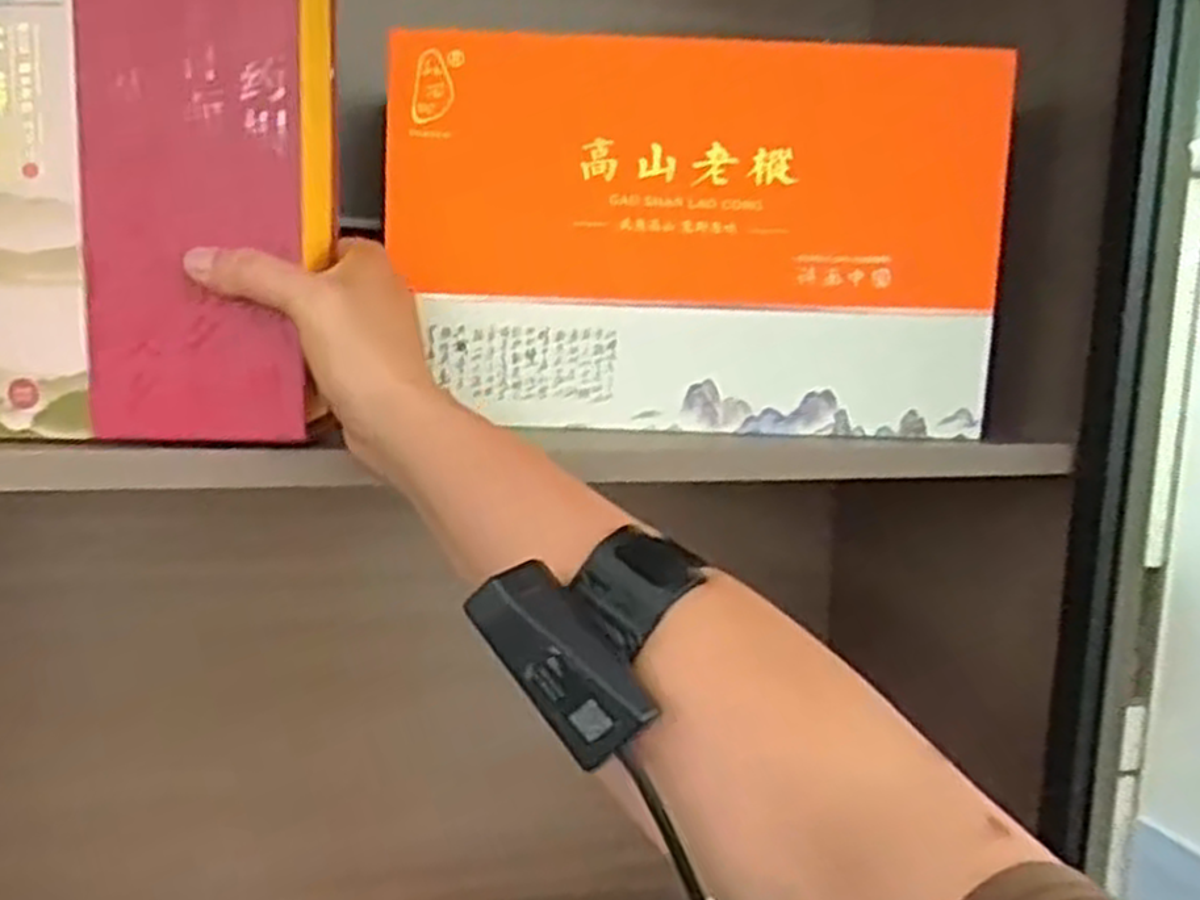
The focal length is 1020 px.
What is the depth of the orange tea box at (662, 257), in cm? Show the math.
Opposite edges: (384, 225), (1002, 245)
Actual size ≈ 36.5 cm
Size in the image = √((1002 − 384)² + (245 − 225)²) = 618 px
Depth = focal length × actual size / size in the image = 1020 × 36.5 / 618 = 60.2 cm
